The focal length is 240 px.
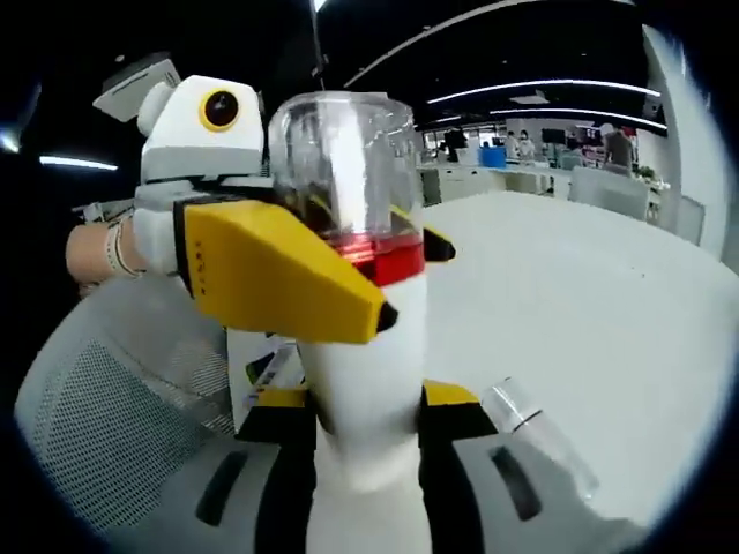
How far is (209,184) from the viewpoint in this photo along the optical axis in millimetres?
107

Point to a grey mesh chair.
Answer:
(104,416)

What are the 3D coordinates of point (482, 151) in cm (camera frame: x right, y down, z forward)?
(134.3, -146.8, 236.9)

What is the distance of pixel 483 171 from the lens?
7.479 feet

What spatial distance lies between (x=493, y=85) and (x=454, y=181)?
9.766 feet

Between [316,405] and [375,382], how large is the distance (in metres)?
0.03

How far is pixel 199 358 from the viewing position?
254 mm

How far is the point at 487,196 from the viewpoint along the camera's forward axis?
85.3 centimetres

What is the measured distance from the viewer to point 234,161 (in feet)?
0.37

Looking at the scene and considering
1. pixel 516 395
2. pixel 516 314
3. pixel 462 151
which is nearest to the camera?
pixel 516 395

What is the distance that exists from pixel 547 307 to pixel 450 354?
14.8cm

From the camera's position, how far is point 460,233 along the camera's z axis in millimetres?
514

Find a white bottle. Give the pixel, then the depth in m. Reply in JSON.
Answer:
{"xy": [367, 381], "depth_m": 0.069}

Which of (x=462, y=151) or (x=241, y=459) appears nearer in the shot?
(x=241, y=459)

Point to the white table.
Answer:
[601, 300]

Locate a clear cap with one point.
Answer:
(341,156)

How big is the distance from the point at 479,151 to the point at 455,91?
9.315ft

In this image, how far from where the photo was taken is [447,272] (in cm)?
36.7

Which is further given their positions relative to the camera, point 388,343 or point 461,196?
point 461,196

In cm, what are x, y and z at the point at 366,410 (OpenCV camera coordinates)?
(0.0, 4.5, 7.2)

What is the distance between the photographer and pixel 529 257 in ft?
1.18
